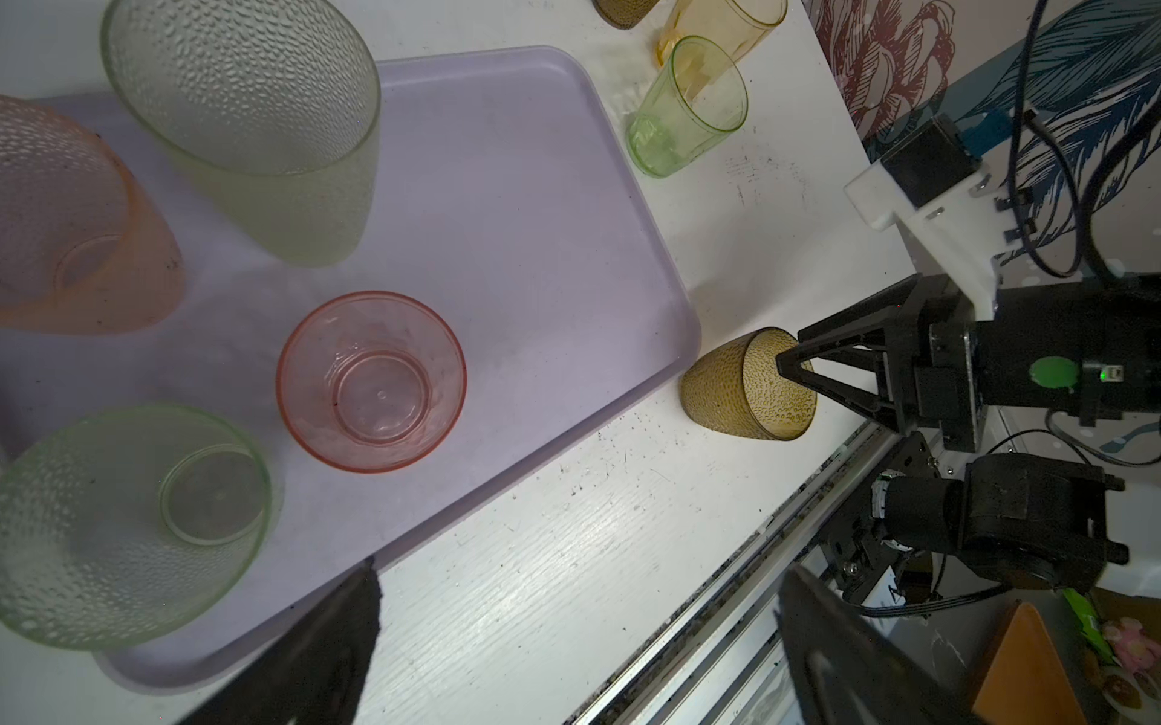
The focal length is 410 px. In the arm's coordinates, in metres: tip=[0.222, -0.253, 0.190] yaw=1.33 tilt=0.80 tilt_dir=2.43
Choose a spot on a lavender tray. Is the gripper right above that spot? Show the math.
Lavender tray: pixel (534, 219)
Going straight down, the gripper lands at: (453, 507)
Gap right in the image ≈ 0.047 m
Gap up in the image ≈ 0.190 m
Image right, in the arm's axes = (cos(yaw), sin(yaw)) = (cos(1.33), sin(1.33)) = (0.238, 0.971)
Image up, in the arm's axes = (-sin(yaw), cos(yaw)) = (-0.971, 0.238)
Move = gap right × image right + gap up × image up = 0.047 × (0.238, 0.971) + 0.190 × (-0.971, 0.238) = (-0.173, 0.091) m
Goal = tip + move = (0.222, -0.253) + (-0.173, 0.091) = (0.049, -0.162) m
Distance to move = √((-0.173)² + 0.091²) = 0.195 m
Lined up (within 0.02 m)? 0.195 ≥ 0.02, so no
